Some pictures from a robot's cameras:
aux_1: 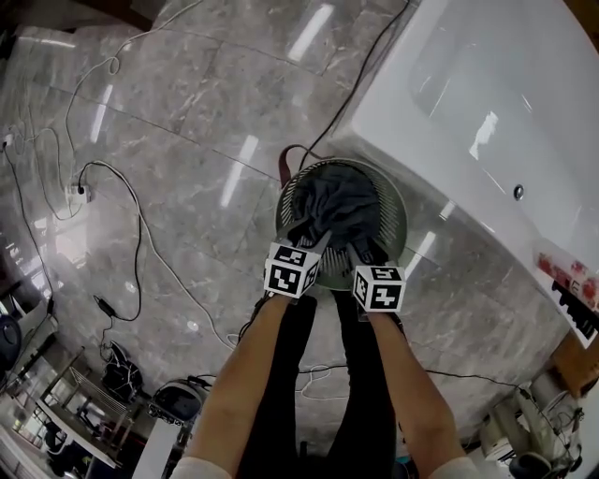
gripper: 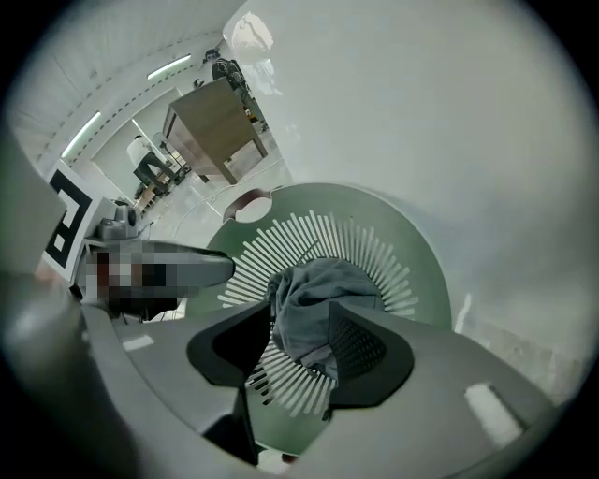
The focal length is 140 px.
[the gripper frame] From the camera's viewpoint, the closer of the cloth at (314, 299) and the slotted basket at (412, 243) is the slotted basket.
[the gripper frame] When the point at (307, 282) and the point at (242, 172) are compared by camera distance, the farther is the point at (242, 172).
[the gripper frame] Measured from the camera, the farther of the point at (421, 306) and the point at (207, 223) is the point at (207, 223).
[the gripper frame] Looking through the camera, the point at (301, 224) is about 30.3 cm away.
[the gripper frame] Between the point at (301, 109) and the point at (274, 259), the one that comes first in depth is the point at (301, 109).
